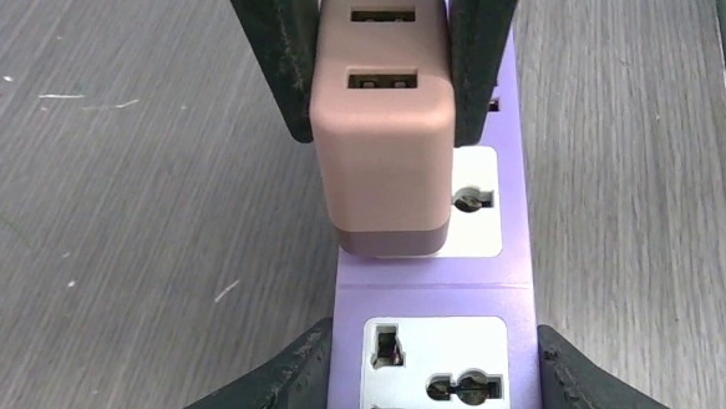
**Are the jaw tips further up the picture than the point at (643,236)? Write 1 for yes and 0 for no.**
0

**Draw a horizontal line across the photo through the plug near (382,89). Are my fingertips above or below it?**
below

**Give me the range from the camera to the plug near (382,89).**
9.4cm

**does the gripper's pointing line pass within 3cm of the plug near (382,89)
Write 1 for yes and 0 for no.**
0

